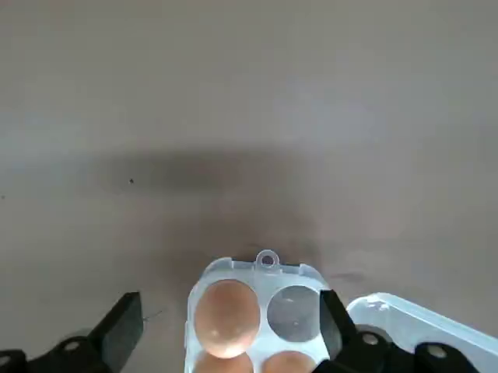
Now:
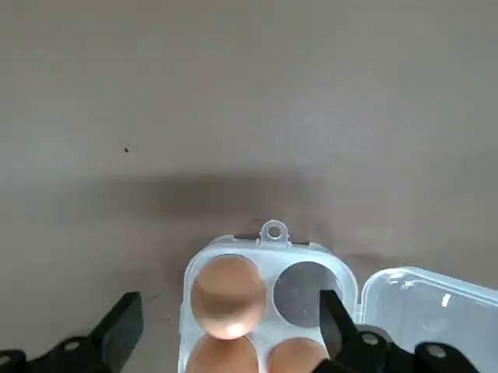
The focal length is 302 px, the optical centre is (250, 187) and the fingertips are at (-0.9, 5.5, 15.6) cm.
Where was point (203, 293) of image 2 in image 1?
[204, 315]
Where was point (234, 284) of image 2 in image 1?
[232, 307]
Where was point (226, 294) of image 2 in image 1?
[224, 316]
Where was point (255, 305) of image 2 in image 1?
[251, 324]
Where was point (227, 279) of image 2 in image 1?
[226, 302]
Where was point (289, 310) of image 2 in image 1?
[281, 327]
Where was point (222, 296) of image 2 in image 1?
[222, 318]
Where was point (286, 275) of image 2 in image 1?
[278, 297]
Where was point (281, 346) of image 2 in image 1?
[274, 358]
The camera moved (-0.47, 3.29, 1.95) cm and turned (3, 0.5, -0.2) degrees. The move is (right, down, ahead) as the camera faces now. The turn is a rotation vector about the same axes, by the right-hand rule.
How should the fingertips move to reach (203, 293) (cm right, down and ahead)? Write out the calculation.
Match in image 1: (204, 315)
Lens distortion: small
Corrected for the turn = (204, 315) rotated by (-3, -0.5, 0.2) degrees = (200, 334)
Shift in y = 334 - 293 = 41 px
Pixels from centre = 334 - 187 = 147 px
Depth = (focal length * move down - pixels from centre * move ahead) / shift = (302 * 3.29 - 147 * 1.95) / 41 = (993.58 - 286.65) / 41 = 706.93 / 41 = 17.2 cm
Right of the camera = (x - centre x) * depth / focal length = (203 - 250) * 17.2 / 302 = -2.7 cm
Down from the camera = (y - centre y) * depth / focal length = (293 - 187) * 17.2 / 302 = 6.0 cm
From the fingertips = (right, down, depth) - fingertips = (-2.7, 6.0, 17.2) - (-0.9, 5.5, 15.6) = (-1.8, 0.5, 1.6) cm
Would the fingertips close on that exact spot? no
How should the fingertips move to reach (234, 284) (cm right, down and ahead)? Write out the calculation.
Match in image 1: (232, 307)
Lens distortion: small
Corrected for the turn = (232, 307) rotated by (-3, -0.5, 0.2) degrees = (228, 326)
Shift in y = 326 - 284 = 42 px
Pixels from centre = 326 - 187 = 139 px
Depth = (focal length * move down - pixels from centre * move ahead) / shift = (302 * 3.29 - 139 * 1.95) / 42 = (993.58 - 271.05) / 42 = 722.53 / 42 = 17.2 cm
Right of the camera = (x - centre x) * depth / focal length = (234 - 250) * 17.2 / 302 = -0.9 cm
Down from the camera = (y - centre y) * depth / focal length = (284 - 187) * 17.2 / 302 = 5.5 cm
From the fingertips = (right, down, depth) - fingertips = (-0.9, 5.5, 17.2) - (-0.9, 5.5, 15.6) = (0.0, 0.0, 1.6) cm
Would the fingertips close on that exact spot? no
